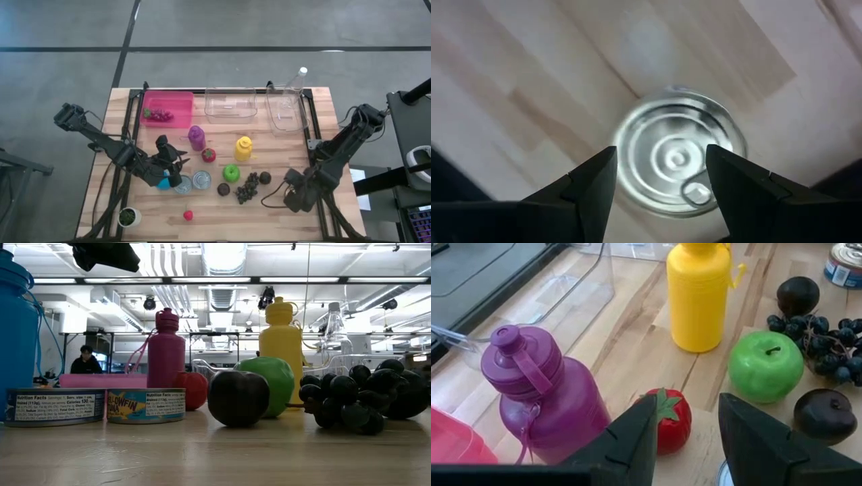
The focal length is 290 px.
Q: 60 centimeters — is the small red tomato at <665, 418> closer than that to the camera?
A: yes
Q: From the camera, how far is the surface at <649, 304>?
A: 47.3 centimeters
Q: Does the surface at <434, 300> fall at a range of less than 500 centimeters from the camera?
A: yes
Q: i need the depth for the surface at <792, 328>
A: 36.5 centimeters
Q: Estimate the distance between the camera and the surface at <794, 246>.
A: 53.2 centimeters
Q: How far are the small red tomato at <665, 418> and the surface at <792, 328> from each other?
A: 21.8 centimeters
Q: Measure the straight-line distance from the surface at <434, 300> to the surface at <576, 328>.
A: 217.1 centimeters
Q: Between the surface at <858, 455> and the surface at <649, 304>, how far is it?
A: 34.3 centimeters
